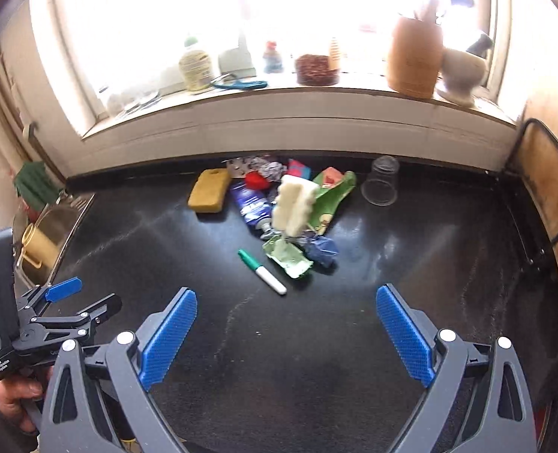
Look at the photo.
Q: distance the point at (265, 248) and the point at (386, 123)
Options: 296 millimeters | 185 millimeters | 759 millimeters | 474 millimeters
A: 296 millimeters
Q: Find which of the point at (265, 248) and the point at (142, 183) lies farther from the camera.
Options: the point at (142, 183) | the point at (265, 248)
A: the point at (142, 183)
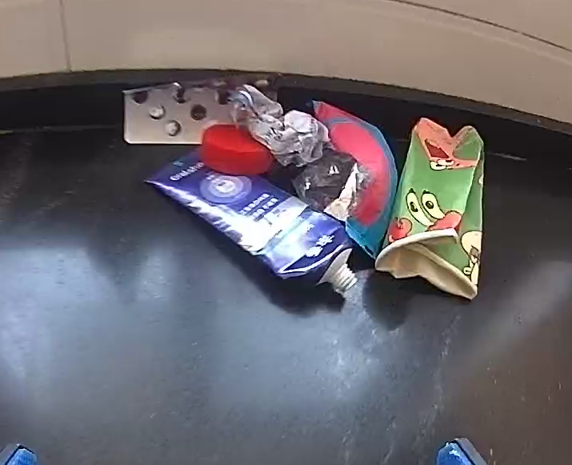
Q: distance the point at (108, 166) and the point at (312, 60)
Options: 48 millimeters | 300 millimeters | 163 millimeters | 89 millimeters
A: 163 millimeters
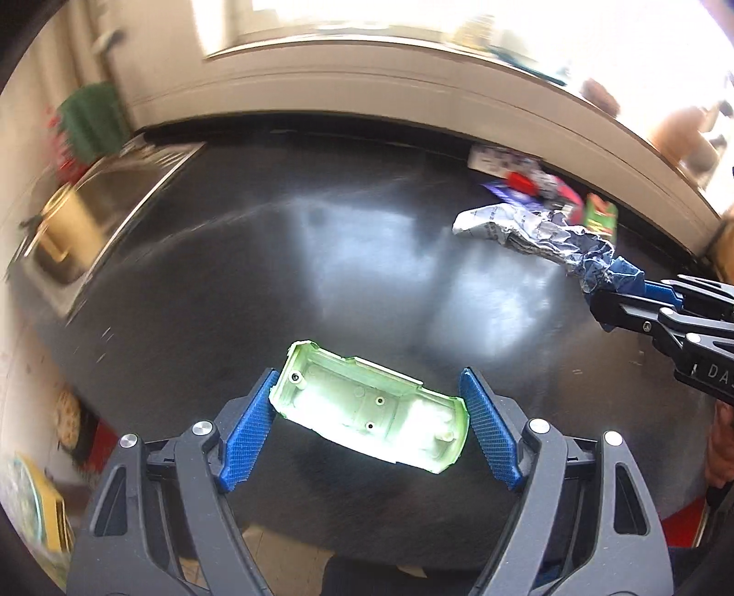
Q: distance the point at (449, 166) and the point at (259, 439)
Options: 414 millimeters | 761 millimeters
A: 414 millimeters
